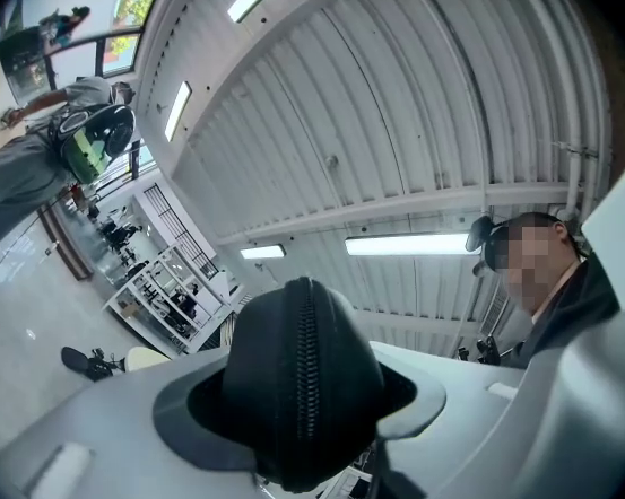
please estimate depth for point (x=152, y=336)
roughly 8.1 ft
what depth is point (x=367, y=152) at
roughly 4.8 ft
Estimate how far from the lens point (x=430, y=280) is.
roughly 6.4 ft
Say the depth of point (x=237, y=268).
roughly 15.1 ft
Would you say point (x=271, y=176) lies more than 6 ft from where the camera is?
yes
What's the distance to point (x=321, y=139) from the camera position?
roughly 5.2 ft
